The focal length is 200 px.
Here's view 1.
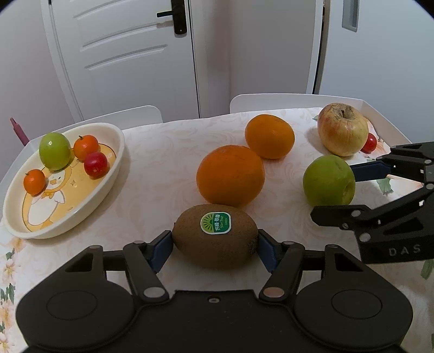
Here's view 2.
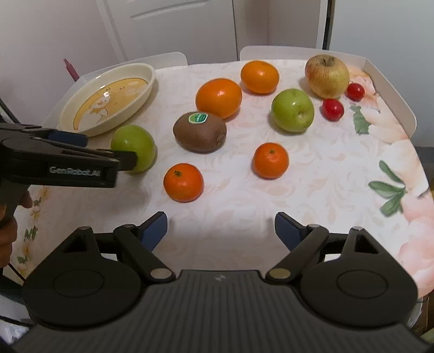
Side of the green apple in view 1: right.
